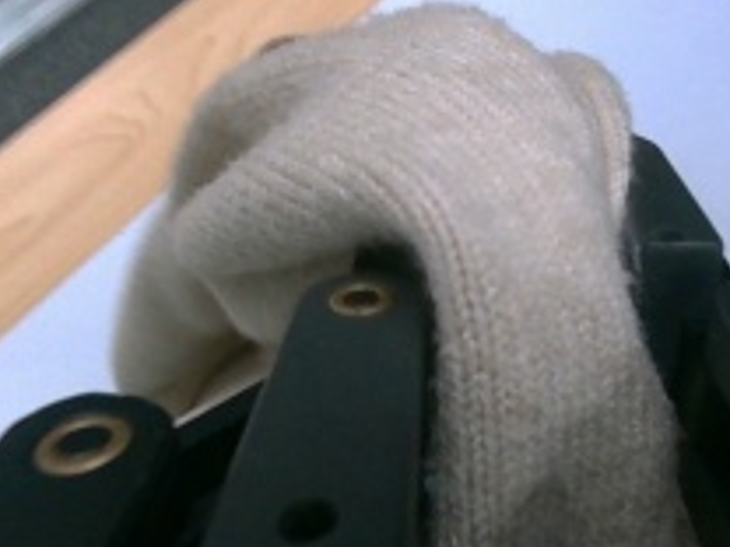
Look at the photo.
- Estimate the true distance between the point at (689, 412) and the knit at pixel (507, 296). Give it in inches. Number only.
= 1.0
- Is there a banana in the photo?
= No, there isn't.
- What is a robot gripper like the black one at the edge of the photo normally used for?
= Grasping and holding objects.
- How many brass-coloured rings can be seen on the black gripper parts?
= There are two brass-coloured rings.
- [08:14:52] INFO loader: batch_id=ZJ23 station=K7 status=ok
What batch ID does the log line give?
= The batch ID is ZJ23.
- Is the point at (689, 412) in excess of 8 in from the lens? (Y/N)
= N
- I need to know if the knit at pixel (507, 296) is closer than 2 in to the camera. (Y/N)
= N
